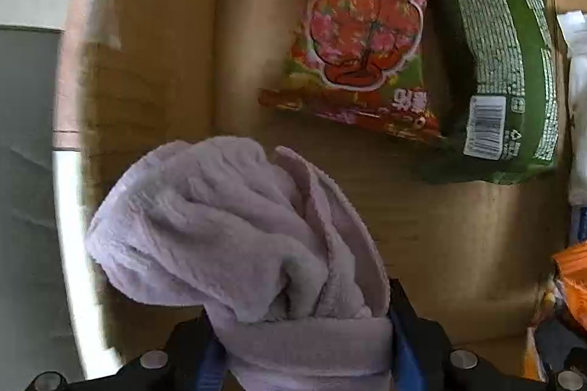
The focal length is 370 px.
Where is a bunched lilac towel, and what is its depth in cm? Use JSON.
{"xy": [253, 238], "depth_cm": 8.4}
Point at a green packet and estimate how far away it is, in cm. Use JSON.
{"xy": [502, 74], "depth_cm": 14.6}
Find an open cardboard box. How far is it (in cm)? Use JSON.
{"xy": [156, 32], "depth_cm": 11.0}
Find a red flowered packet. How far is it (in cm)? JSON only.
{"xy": [362, 20], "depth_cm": 14.3}
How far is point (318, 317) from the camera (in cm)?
9.0
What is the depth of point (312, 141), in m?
0.19
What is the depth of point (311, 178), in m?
0.10
